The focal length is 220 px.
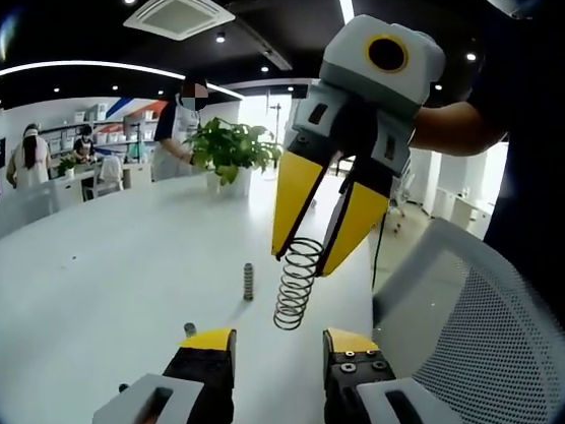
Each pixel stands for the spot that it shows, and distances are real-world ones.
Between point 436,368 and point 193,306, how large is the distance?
31.3 cm

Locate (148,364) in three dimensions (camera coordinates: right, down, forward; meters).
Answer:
(-0.147, 0.160, 0.155)

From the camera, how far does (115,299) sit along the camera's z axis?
9.28 inches

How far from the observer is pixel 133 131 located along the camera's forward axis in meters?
2.998

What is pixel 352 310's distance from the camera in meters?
0.278

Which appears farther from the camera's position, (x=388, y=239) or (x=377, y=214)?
(x=388, y=239)

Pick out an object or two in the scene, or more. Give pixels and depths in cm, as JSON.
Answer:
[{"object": "short dark pin", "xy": [188, 327], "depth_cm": 16.1}, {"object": "potted plant", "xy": [233, 147], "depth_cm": 77.5}]

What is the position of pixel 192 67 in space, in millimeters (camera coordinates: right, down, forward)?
(-2063, -3390, 3849)

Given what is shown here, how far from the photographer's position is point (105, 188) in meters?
1.938

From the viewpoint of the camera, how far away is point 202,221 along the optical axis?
0.585m

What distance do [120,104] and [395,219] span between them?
258.23 inches

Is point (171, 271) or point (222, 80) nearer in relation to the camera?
point (171, 271)

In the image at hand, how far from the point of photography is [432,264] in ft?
0.786

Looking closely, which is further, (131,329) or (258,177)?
(258,177)

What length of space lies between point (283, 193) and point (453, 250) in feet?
0.852

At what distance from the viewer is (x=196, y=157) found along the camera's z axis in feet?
2.699

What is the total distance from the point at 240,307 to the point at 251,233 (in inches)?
10.51

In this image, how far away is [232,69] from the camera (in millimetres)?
4278
